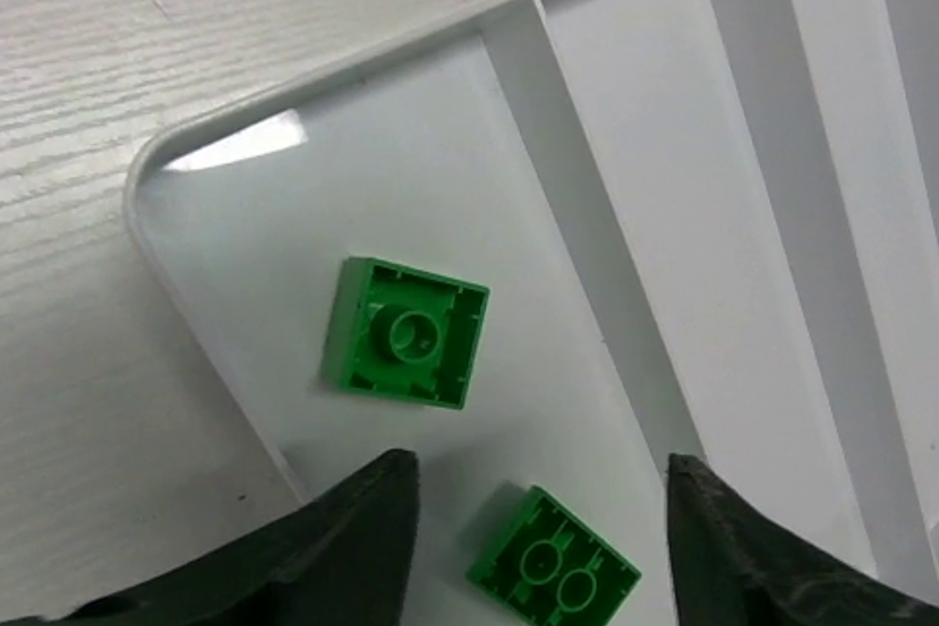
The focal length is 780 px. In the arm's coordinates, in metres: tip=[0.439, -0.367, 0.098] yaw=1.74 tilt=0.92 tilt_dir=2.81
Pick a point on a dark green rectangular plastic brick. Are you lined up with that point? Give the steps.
Dark green rectangular plastic brick: at (552, 571)
Going straight down, the gripper lands at: (403, 416)
Error right in the image ≈ 0.035 m
Error up in the image ≈ -0.044 m
Image right, in the arm's axes = (cos(yaw), sin(yaw)) = (cos(1.74), sin(1.74)) = (-0.168, 0.986)
Image up, in the arm's axes = (-sin(yaw), cos(yaw)) = (-0.986, -0.168)
Move = error right × image right + error up × image up = 0.035 × (-0.168, 0.986) + (-0.044) × (-0.986, -0.168) = (0.038, 0.042) m
Target = tip + move = (0.439, -0.367) + (0.038, 0.042) = (0.477, -0.325) m
Length of the move = √(0.038² + 0.042²) = 0.057 m
Lined up (within 0.02 m)? 0.057 ≥ 0.02, so no
